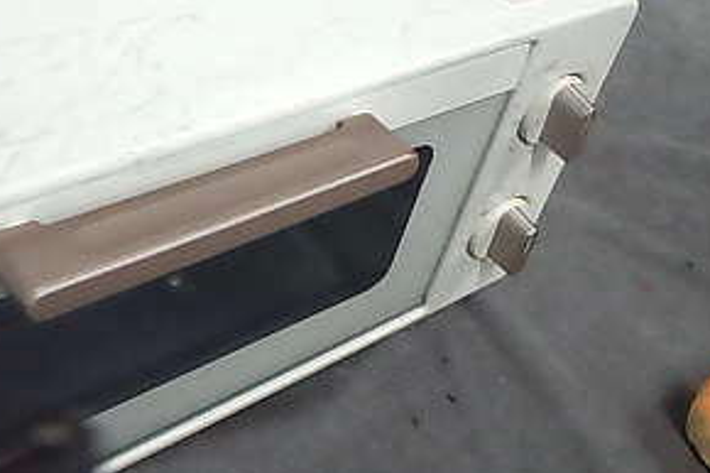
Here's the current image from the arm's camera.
A gripper closing on the handle at column 204, row 219 needs an opening of about 25mm.
By my estimate, the handle at column 204, row 219 is 320mm from the camera.
Tip to tip, the handle at column 204, row 219 measures about 134mm.
